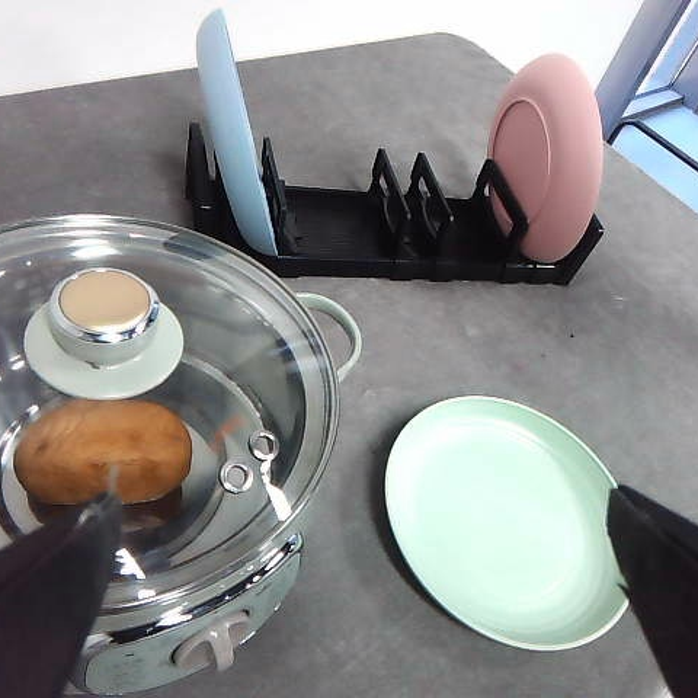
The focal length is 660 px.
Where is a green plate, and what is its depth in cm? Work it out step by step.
Pixel: (498, 493)
Opposite edges: (491, 397), (515, 644)
Size in the image = sqrt((515 - 491)^2 + (644 - 397)^2) = 248 px
Actual size: about 19.9 cm
Depth = focal length * actual size / size in the image = 660 * 19.9 / 248 = 53.0 cm
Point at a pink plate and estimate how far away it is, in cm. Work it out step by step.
Pixel: (547, 144)
Opposite edges: (522, 69), (580, 238)
Size in the image = sqrt((580 - 522)^2 + (238 - 69)^2) = 179 px
Actual size: about 17.8 cm
Depth = focal length * actual size / size in the image = 660 * 17.8 / 179 = 65.6 cm
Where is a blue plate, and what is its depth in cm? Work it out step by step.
Pixel: (220, 87)
Opposite edges: (212, 140), (251, 131)
Size in the image = sqrt((251 - 212)^2 + (140 - 131)^2) = 40 px
Actual size: about 2.9 cm
Depth = focal length * actual size / size in the image = 660 * 2.9 / 40 = 47.9 cm
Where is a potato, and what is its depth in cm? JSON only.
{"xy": [69, 451], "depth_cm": 35.6}
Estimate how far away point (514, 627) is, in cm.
45.9
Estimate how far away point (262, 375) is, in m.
0.445
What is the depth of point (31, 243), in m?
0.389
